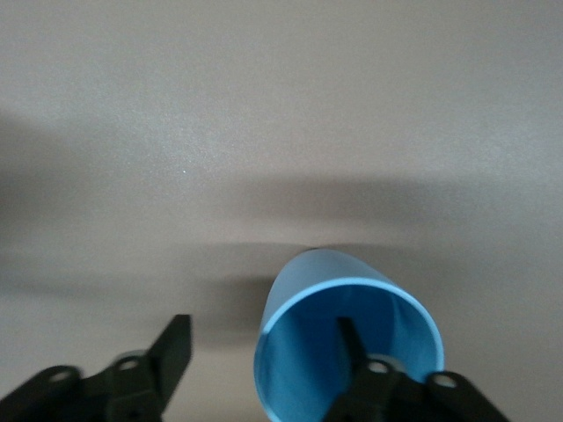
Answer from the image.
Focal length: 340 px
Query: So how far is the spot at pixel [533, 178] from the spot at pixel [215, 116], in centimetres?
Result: 22.6
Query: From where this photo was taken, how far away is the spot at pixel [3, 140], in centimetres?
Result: 22.2
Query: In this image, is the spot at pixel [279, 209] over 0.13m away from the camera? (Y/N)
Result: Y.
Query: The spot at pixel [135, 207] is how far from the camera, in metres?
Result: 0.231
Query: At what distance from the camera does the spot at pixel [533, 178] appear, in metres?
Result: 0.238
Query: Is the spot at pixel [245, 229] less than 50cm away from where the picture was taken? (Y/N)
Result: Y.
